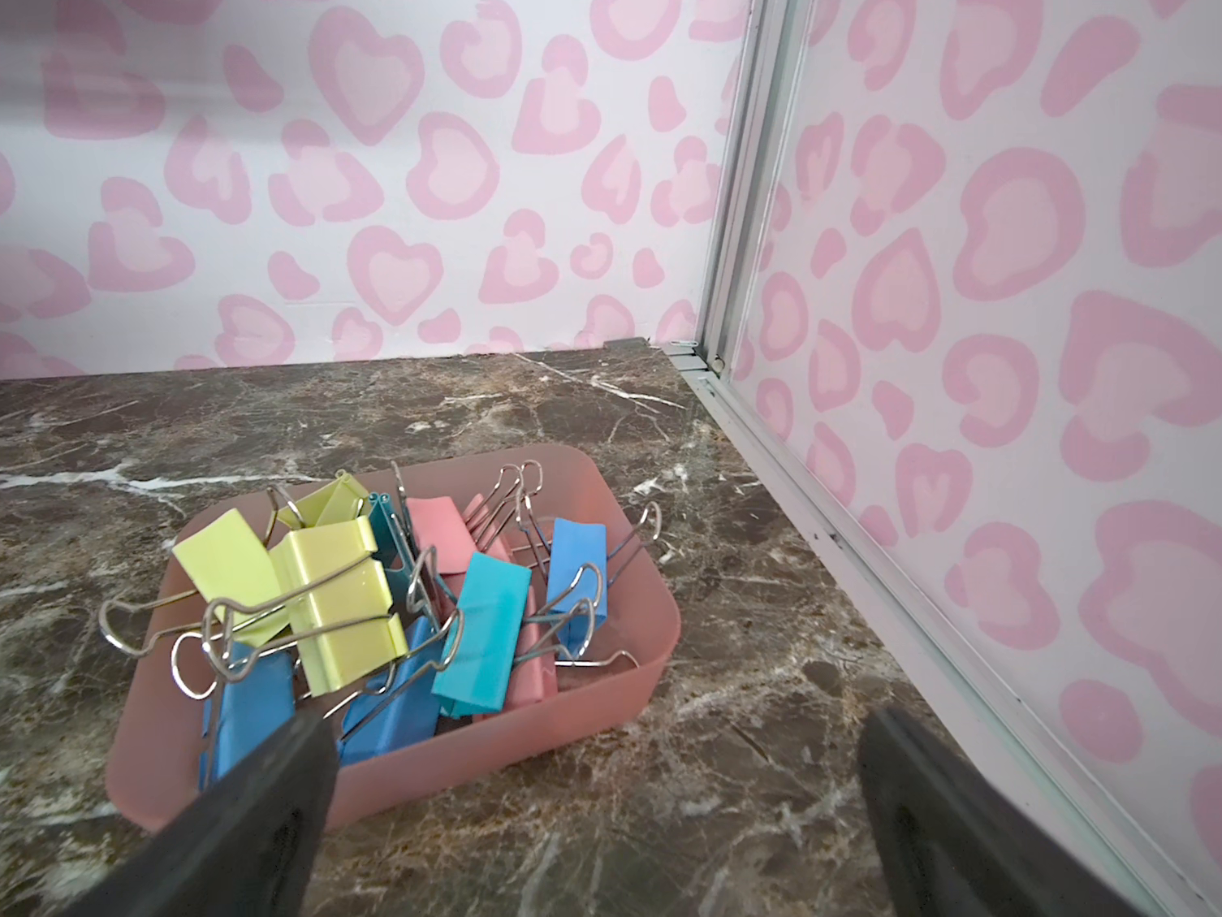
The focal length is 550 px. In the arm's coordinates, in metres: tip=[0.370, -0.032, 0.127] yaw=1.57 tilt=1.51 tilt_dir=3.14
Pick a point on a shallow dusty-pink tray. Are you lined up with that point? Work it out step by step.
Shallow dusty-pink tray: at (576, 706)
Where the gripper would land, going straight down: below the image
Error right in the image ~ -0.002 m
Error up in the image ~ 0.061 m
Image right, in the arm's axes = (cos(yaw), sin(yaw)) = (cos(1.57), sin(1.57)) = (0.001, 1.000)
Image up, in the arm's axes = (-sin(yaw), cos(yaw)) = (-1.000, 0.001)
Move = error right * image right + error up * image up = -0.002 * (0.001, 1.000) + 0.061 * (-1.000, 0.001) = (-0.061, -0.002) m
New position = tip + move = (0.370, -0.032) + (-0.061, -0.002) = (0.309, -0.034) m
Distance to move = sqrt((-0.061)**2 + (-0.002)**2) = 0.061 m
Lined up (within 0.02 m)? 0.061 >= 0.02, so no
